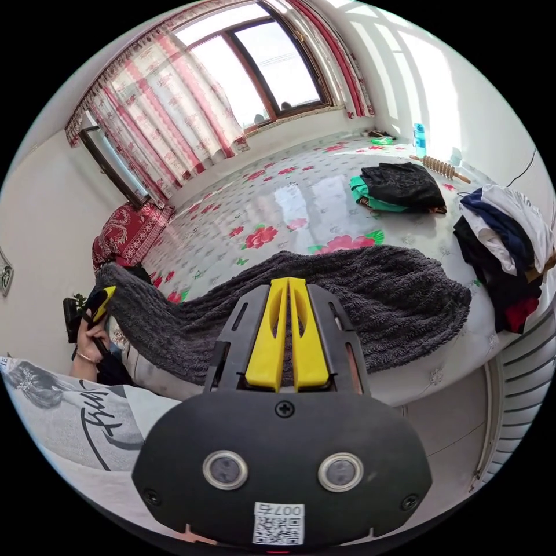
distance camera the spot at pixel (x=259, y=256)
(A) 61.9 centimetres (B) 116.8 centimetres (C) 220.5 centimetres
A
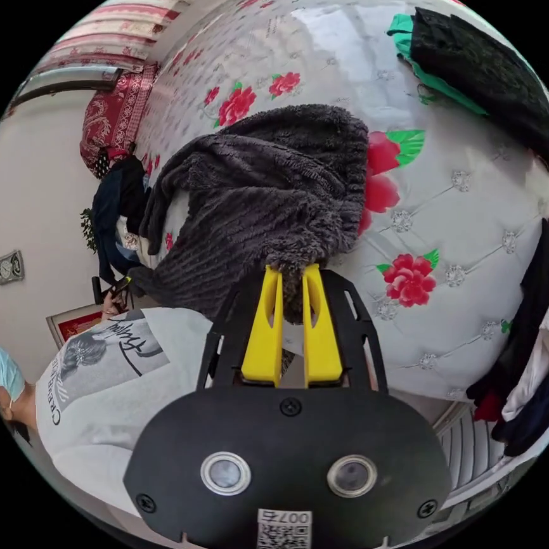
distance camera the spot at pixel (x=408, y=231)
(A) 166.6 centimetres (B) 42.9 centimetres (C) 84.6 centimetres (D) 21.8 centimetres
D
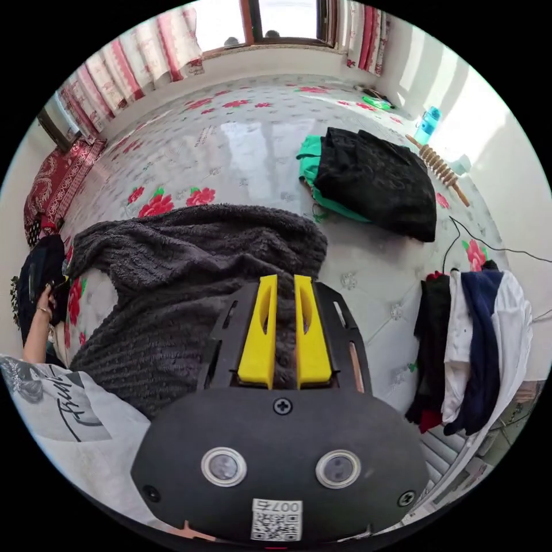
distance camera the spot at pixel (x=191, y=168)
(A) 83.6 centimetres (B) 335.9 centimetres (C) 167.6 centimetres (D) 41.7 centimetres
D
